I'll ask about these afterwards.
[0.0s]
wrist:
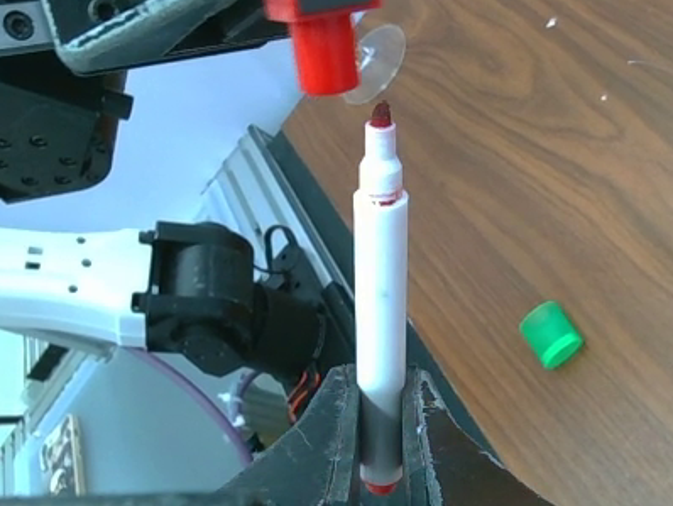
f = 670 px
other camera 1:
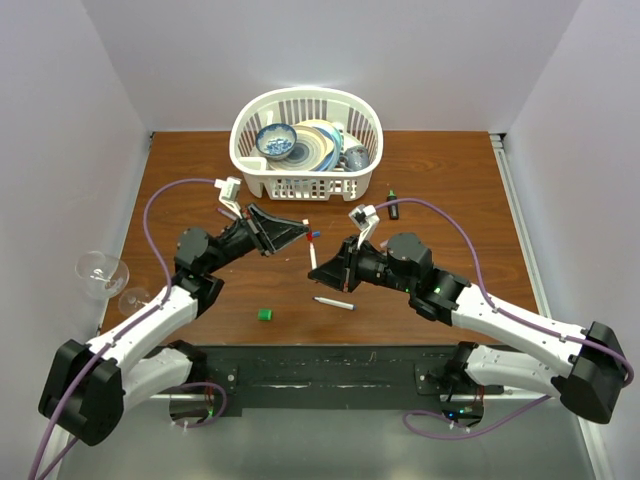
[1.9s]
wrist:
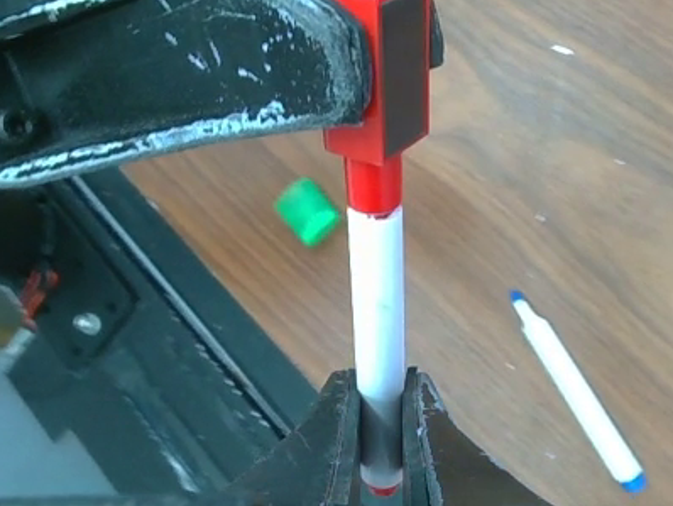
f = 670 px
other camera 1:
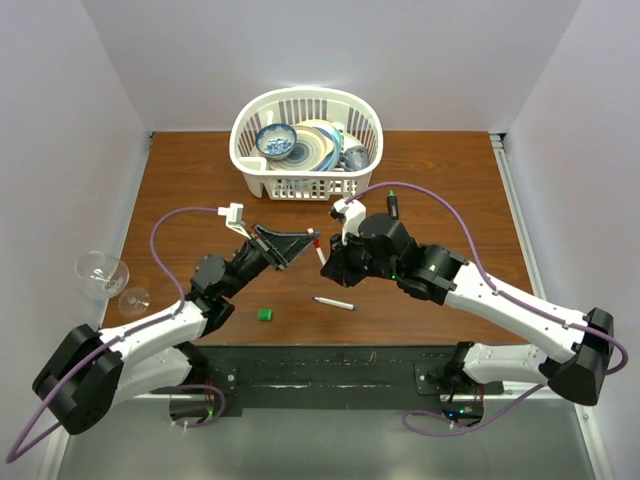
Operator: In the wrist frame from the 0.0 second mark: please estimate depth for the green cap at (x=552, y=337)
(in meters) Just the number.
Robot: 0.360
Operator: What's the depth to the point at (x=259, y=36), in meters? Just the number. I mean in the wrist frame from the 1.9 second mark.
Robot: 0.088
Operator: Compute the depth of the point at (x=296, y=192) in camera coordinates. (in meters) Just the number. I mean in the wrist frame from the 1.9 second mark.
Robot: 0.383
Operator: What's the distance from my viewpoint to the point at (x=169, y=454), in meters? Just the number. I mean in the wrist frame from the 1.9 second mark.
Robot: 0.413
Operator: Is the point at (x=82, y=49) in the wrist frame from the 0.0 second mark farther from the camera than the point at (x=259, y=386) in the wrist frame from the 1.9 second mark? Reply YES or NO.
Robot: NO.
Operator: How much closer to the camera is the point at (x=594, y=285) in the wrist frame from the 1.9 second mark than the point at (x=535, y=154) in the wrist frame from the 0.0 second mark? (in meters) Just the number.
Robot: 0.114
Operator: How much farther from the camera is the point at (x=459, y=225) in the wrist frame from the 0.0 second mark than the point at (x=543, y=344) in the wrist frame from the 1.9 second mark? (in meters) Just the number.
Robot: 0.139
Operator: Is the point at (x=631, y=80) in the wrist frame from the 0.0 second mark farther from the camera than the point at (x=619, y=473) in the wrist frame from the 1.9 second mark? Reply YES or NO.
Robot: YES.
